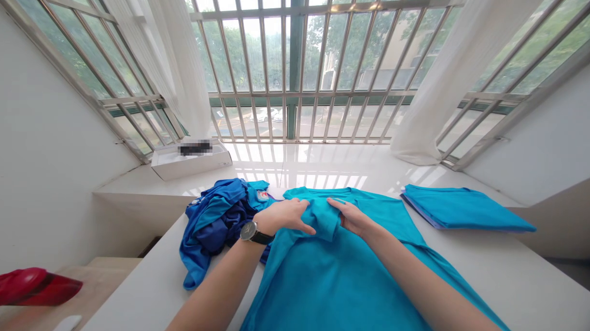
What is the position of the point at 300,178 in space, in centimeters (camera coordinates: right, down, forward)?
(4.4, 17.1, 149.3)

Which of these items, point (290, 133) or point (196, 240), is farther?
point (290, 133)

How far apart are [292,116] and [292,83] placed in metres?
0.25

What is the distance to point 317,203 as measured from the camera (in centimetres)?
41.1

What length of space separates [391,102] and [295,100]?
576 mm

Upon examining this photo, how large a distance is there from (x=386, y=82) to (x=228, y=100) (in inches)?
36.85

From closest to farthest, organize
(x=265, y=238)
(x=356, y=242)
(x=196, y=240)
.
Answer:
(x=265, y=238)
(x=196, y=240)
(x=356, y=242)

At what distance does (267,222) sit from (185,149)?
0.91m

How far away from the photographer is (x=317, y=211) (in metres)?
0.38

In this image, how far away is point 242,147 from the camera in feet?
3.91

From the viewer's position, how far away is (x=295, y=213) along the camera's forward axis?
31.2cm

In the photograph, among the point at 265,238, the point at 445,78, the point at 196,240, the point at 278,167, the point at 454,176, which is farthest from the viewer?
the point at 278,167

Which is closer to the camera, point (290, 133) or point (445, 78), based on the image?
point (445, 78)

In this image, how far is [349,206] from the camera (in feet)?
1.25

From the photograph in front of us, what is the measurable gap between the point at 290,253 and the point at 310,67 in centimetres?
112.2

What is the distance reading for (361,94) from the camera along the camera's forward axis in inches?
36.00

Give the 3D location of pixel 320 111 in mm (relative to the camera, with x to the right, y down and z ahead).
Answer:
(163, -479, 1012)

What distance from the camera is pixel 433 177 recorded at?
93.5 cm

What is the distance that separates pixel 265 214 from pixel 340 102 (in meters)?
0.98

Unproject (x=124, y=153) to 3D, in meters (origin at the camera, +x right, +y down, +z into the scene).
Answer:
(-0.933, -0.090, 0.730)

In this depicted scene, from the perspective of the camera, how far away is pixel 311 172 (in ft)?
4.65

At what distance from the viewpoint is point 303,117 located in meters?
1.04

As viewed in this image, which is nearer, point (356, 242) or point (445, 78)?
point (356, 242)
